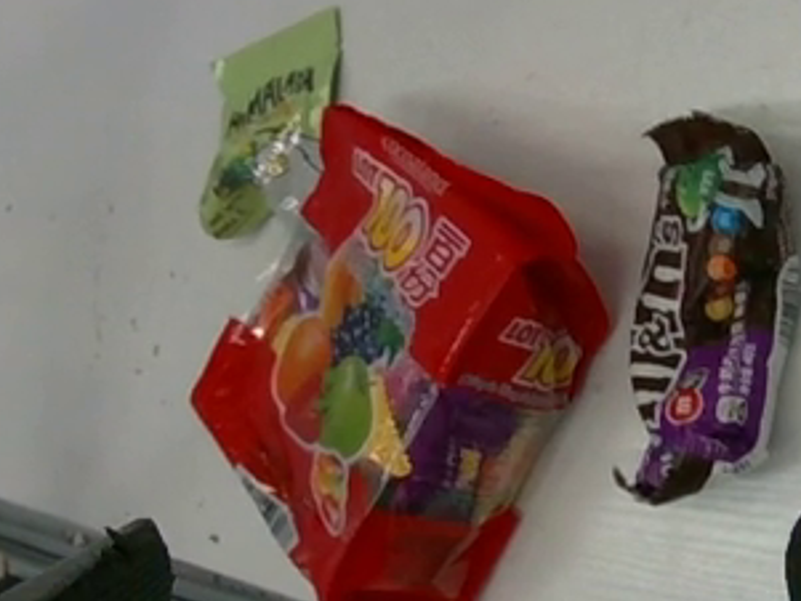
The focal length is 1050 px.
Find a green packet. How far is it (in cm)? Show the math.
Pixel: (275, 81)
Edge pixels: (260, 226), (279, 33)
Apparent size = √((279 - 260)² + (226 - 33)²) = 194 px
Actual size ≈ 8.8 cm
Distance = focal length × actual size / apparent size = 1050 × 8.8 / 194 = 47.6 cm
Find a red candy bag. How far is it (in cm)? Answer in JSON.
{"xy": [381, 405], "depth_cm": 34.7}
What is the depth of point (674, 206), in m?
0.321
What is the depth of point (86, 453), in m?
0.614
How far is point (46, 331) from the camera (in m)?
0.641
